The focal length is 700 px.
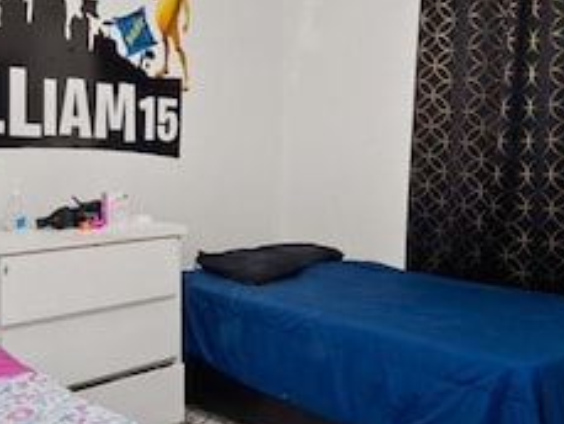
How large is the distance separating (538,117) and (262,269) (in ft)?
4.53

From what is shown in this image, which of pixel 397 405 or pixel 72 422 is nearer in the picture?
pixel 72 422

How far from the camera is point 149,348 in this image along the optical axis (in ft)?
9.43

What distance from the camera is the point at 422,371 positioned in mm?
2341

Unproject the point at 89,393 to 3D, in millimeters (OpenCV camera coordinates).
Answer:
(-716, 661, 2704)

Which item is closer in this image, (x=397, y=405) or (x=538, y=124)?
(x=397, y=405)

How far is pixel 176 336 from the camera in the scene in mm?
2971

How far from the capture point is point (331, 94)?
151 inches

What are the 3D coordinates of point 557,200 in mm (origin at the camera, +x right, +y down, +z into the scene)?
(1172, -59, 2959)

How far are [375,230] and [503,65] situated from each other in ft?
3.65

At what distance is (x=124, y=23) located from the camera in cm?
321

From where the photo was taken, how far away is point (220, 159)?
3.75 meters

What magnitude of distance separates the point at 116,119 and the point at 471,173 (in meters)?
1.67

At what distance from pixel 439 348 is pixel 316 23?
2.19 m

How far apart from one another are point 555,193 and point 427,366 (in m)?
1.10

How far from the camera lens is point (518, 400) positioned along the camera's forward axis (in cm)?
212

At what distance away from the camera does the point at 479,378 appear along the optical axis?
86.5 inches

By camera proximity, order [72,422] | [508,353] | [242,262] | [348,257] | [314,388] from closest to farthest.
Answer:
[72,422] → [508,353] → [314,388] → [242,262] → [348,257]

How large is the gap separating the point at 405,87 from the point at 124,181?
149cm

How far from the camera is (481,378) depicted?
2.19 meters

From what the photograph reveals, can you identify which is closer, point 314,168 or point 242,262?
point 242,262

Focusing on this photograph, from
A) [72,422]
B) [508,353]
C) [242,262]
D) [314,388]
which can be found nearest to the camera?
[72,422]

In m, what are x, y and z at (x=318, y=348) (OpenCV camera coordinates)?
(0.14, 0.49, 2.64)
